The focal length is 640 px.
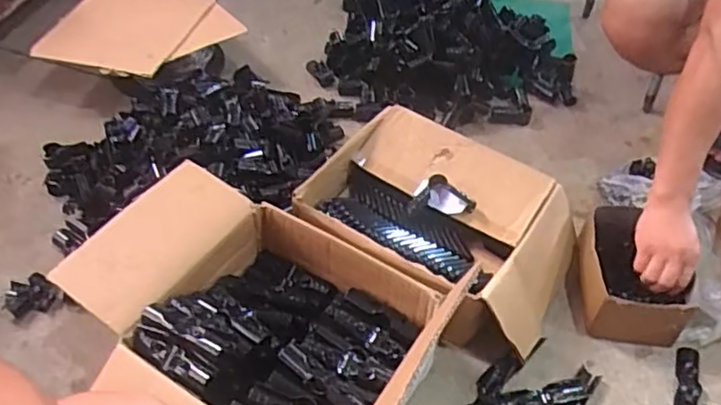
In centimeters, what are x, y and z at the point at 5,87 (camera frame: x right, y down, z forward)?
(-72.4, -23.4, 129.9)

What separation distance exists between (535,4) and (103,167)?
1.129 m

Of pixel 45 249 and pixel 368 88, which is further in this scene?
pixel 368 88

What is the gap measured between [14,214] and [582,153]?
1.044 m

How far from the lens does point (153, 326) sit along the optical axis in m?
0.795

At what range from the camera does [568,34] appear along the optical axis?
1565 millimetres

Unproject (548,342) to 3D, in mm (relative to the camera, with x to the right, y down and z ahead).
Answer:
(278, 207, 944)

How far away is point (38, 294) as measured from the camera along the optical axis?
0.969 metres

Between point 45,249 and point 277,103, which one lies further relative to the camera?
point 277,103

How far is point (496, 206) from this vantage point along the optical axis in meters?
1.030

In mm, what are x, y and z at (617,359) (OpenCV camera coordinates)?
(378, 231, 938)

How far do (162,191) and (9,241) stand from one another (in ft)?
1.030

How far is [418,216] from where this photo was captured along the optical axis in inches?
39.80

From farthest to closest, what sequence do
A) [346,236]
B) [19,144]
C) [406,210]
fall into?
[19,144] > [406,210] > [346,236]

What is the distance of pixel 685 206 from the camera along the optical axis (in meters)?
0.946

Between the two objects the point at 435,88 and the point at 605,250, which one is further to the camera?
the point at 435,88

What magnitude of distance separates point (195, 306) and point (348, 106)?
0.588 metres

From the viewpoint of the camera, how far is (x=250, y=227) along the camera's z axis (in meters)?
0.938

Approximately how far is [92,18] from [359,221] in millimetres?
692

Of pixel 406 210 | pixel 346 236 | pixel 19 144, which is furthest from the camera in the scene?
pixel 19 144

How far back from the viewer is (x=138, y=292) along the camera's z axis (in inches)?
32.34

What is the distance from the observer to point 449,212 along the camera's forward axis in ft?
3.308

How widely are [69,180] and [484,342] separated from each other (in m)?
0.748
